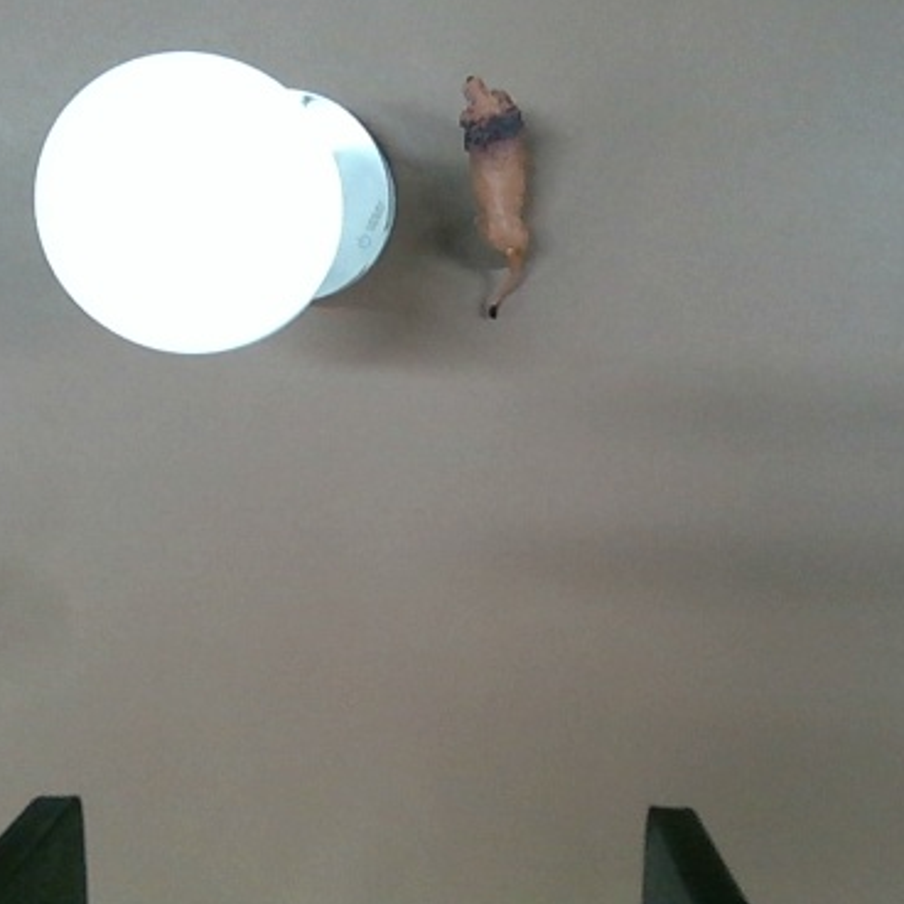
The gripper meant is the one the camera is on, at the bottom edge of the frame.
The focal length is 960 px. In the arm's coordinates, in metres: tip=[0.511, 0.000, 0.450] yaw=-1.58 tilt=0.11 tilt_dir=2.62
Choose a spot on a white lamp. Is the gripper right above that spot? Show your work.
White lamp: pixel (212, 197)
Where the gripper would land: (448, 466)
Gap right in the picture ≈ -0.080 m
Gap up in the picture ≈ 0.140 m
Picture right, in the arm's axes = (cos(yaw), sin(yaw)) = (cos(-1.58), sin(-1.58)) = (-0.009, -1.000)
Picture up, in the arm's axes = (-sin(yaw), cos(yaw)) = (1.000, -0.009)
Move = gap right × picture right + gap up × picture up = -0.080 × (-0.009, -1.000) + 0.140 × (1.000, -0.009) = (0.141, 0.079) m
New position = tip + move = (0.511, 0.000) + (0.141, 0.079) = (0.652, 0.079) m
Distance to move = √(0.141² + 0.079²) = 0.162 m
Lined up (within 0.02 m)? 0.162 ≥ 0.02, so no
